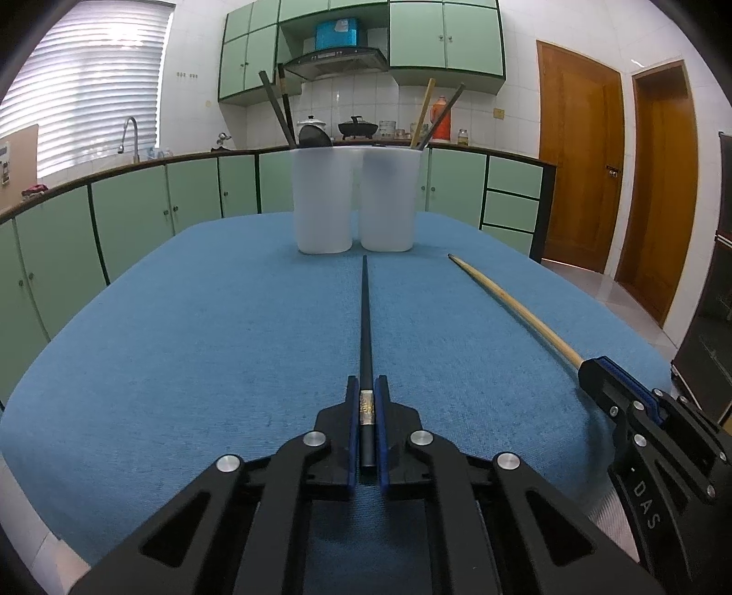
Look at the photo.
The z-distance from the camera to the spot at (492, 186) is 1.48m.
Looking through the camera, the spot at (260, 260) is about 0.29m away.
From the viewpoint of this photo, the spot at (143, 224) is 1.05m away.
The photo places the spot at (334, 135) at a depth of 2.04m.
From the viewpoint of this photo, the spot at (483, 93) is 1.55m away.
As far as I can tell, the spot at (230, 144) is 2.00m from the camera.
